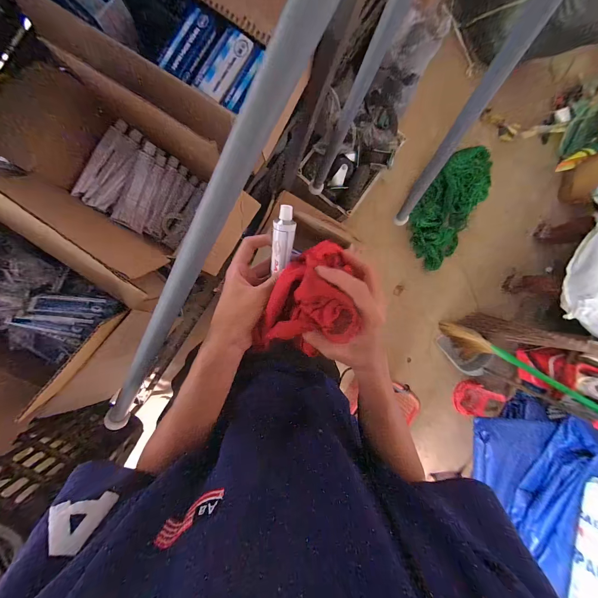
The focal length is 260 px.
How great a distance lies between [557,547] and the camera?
0.94 metres

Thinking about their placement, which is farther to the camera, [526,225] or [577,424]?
[526,225]

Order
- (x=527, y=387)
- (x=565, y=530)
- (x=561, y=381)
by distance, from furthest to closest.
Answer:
(x=527, y=387) > (x=561, y=381) > (x=565, y=530)

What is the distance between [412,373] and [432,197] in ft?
3.28

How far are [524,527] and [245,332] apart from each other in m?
1.43

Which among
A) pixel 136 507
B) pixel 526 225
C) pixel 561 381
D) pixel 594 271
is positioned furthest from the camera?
pixel 526 225

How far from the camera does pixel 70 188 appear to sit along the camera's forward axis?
43.5 cm

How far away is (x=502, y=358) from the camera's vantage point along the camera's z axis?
145.4 centimetres

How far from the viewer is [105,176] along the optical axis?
0.46m

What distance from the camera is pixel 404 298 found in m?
1.51

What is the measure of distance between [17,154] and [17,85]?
8.9cm

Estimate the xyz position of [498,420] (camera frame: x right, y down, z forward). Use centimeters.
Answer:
(83.4, 50.8, 110.7)

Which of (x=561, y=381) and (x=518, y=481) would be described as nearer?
(x=518, y=481)

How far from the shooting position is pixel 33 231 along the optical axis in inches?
11.85

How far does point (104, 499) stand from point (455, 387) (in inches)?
69.70

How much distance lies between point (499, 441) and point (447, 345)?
0.56m

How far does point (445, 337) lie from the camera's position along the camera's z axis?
1545 mm

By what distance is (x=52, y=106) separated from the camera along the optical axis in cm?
39.3

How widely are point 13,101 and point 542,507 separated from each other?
1789 millimetres

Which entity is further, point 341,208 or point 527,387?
point 527,387

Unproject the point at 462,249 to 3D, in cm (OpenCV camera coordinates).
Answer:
(108.2, -32.6, 175.1)

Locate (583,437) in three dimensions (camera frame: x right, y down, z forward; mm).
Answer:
(1072, 521, 996)

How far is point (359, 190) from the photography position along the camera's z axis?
1.21 meters
